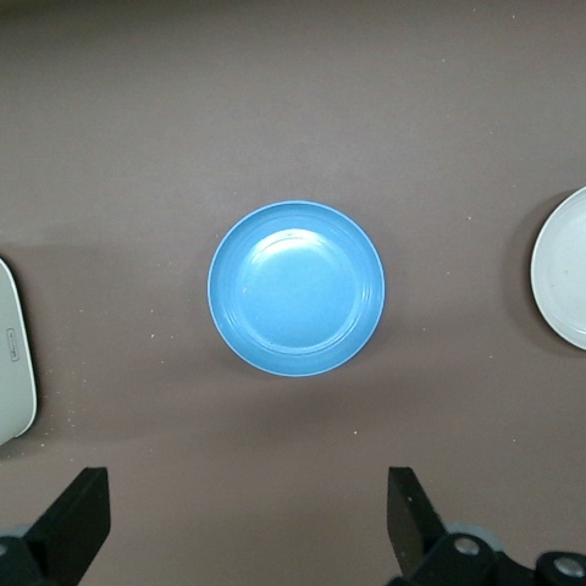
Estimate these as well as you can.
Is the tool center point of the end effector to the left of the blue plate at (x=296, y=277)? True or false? True
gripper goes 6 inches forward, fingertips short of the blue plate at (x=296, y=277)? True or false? True
